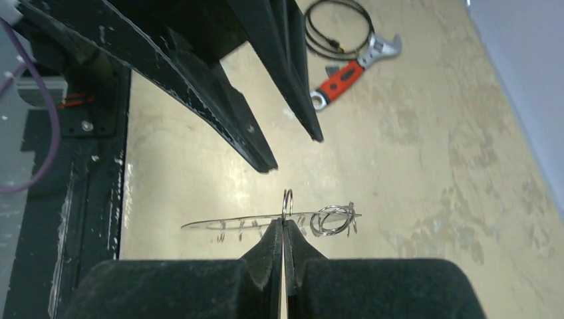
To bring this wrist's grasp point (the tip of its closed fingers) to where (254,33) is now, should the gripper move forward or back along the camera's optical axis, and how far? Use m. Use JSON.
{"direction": "back", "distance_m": 0.030}

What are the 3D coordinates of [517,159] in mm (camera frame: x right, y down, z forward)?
(427, -8, 529)

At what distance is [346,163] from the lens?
0.47 meters

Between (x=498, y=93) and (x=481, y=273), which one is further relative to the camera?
(x=498, y=93)

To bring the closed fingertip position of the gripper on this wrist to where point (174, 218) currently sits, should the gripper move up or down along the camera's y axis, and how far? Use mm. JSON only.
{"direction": "down", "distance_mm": 49}

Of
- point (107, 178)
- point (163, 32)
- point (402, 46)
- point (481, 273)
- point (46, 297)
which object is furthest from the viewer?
point (402, 46)

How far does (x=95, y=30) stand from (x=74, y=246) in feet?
1.16

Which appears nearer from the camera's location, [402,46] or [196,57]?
[196,57]

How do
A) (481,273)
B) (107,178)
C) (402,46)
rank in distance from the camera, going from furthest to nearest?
1. (402,46)
2. (481,273)
3. (107,178)

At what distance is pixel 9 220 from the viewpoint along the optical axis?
0.36 m

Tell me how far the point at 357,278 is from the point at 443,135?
0.56 m

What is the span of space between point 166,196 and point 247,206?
0.11 m

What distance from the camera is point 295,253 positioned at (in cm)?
9.1

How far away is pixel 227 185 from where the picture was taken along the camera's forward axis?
1.391ft

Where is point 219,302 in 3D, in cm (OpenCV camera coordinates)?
(-0.7, 1.5, 3.1)

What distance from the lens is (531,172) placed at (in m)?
0.52

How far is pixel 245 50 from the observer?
518 mm

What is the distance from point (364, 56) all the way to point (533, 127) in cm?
36.4

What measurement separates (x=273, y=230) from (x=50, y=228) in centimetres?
38.4

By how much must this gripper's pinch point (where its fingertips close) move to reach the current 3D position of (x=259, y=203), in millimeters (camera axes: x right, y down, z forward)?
(-39, 33, 273)

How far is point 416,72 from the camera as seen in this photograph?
56.6 centimetres

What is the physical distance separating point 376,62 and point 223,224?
1.353 feet

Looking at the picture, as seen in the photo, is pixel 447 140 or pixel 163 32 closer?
pixel 163 32

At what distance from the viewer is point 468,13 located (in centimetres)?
66.2

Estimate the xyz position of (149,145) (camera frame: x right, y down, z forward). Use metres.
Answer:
(-0.204, -0.027, 0.427)

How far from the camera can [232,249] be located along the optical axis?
392 millimetres

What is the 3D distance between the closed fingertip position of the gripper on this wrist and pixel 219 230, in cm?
27.5
